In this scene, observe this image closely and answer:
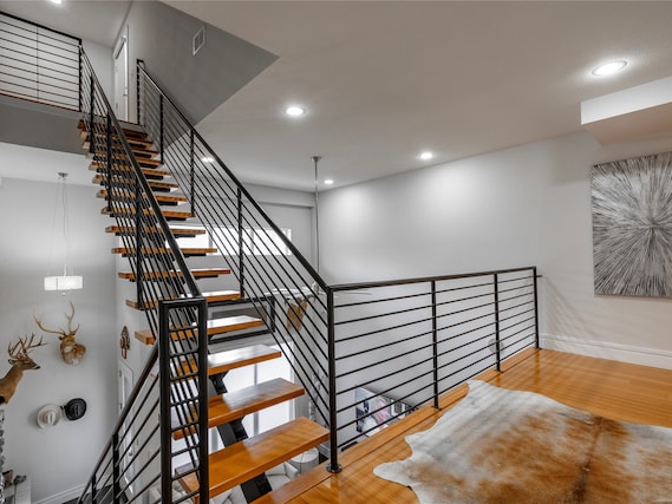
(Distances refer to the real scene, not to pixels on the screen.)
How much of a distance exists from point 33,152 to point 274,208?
12.2ft

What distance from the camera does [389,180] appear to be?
19.1ft

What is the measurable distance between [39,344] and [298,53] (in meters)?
6.03

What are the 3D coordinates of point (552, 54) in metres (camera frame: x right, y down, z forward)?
(1.46, -1.34, 2.41)

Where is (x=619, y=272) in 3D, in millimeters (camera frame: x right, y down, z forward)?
(2855, 203, 3608)

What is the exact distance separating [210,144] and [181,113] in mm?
526

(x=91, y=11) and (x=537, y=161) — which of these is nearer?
(x=537, y=161)

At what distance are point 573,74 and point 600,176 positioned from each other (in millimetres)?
1507

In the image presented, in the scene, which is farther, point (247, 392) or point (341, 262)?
point (341, 262)

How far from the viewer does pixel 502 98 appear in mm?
3027

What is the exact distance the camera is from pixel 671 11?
204 centimetres

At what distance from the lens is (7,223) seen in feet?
16.5

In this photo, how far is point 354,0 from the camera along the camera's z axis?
1839 millimetres

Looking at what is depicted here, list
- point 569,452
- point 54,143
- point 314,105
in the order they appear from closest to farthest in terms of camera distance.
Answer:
point 569,452 < point 314,105 < point 54,143

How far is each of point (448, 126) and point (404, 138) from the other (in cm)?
50

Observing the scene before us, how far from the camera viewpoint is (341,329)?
22.1 ft

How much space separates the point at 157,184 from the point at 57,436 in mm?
4888

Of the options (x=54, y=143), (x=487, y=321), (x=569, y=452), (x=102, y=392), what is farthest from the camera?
(x=102, y=392)

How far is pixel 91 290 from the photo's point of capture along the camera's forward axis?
578cm

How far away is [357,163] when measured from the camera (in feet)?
16.3

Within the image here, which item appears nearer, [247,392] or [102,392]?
[247,392]

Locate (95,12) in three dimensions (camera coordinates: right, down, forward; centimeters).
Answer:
(-395, -393, 544)

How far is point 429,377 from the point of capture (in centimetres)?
517
